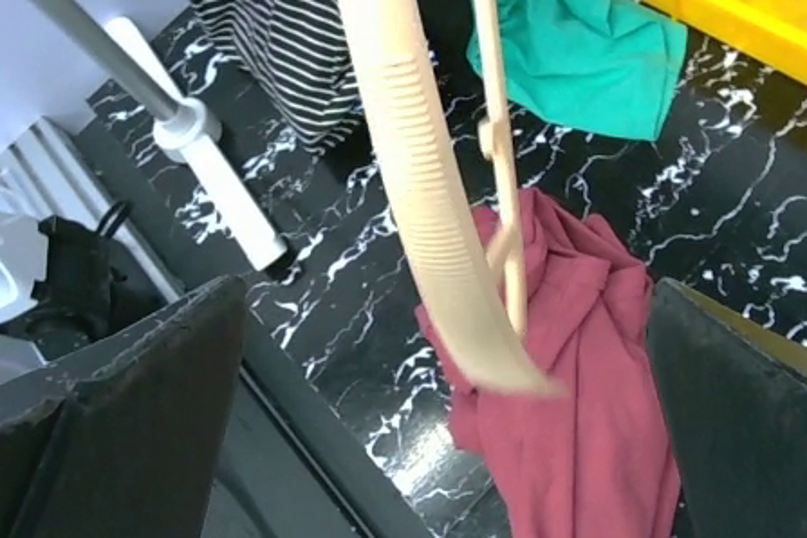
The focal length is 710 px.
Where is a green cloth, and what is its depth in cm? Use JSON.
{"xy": [594, 60], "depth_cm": 56.9}
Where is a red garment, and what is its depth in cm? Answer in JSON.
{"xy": [582, 466], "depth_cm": 41.3}
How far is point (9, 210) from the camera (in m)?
0.710
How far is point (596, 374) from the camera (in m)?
0.425
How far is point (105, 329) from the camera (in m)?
0.520
